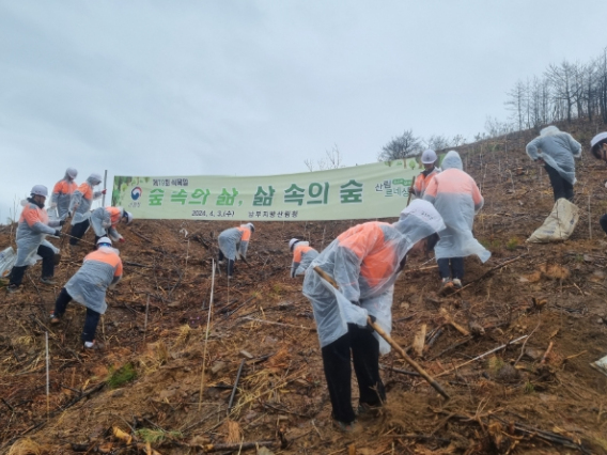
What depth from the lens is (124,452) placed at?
3092mm

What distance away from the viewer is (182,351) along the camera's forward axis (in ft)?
15.2

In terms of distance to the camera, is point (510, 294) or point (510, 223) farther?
point (510, 223)

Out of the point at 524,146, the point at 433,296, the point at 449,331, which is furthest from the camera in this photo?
the point at 524,146

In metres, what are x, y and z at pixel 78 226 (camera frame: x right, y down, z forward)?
(-4.45, -0.01, 9.03)

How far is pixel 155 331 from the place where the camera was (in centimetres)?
621

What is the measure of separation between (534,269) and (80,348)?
5.44 meters

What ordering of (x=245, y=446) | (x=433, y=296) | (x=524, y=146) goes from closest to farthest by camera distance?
(x=245, y=446)
(x=433, y=296)
(x=524, y=146)

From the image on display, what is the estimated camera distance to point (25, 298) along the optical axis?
21.8 ft

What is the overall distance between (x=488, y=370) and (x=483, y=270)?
2.06 meters

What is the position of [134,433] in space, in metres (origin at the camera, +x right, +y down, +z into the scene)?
(-1.22, 1.48, 3.28)

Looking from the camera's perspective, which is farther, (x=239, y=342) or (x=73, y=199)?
(x=73, y=199)

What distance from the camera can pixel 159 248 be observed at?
9.71 meters

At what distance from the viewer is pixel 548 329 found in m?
3.62

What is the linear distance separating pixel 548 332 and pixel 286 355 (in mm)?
2187

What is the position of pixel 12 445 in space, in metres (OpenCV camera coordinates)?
(-2.19, 1.65, 3.44)

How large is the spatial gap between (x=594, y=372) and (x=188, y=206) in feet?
28.3

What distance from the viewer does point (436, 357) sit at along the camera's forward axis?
3662 millimetres

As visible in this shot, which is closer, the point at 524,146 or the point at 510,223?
the point at 510,223

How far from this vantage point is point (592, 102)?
41.3ft

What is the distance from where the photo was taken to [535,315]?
3.86 m

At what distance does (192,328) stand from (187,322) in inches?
16.4

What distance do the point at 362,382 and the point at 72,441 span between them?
7.22 feet
